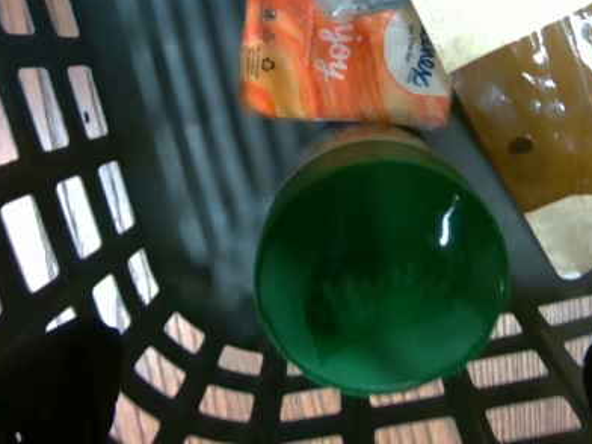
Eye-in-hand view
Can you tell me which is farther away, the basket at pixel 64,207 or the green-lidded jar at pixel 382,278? basket
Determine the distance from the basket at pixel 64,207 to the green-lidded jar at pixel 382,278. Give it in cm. 10.1
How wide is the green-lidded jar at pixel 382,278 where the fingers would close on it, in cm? 6.7
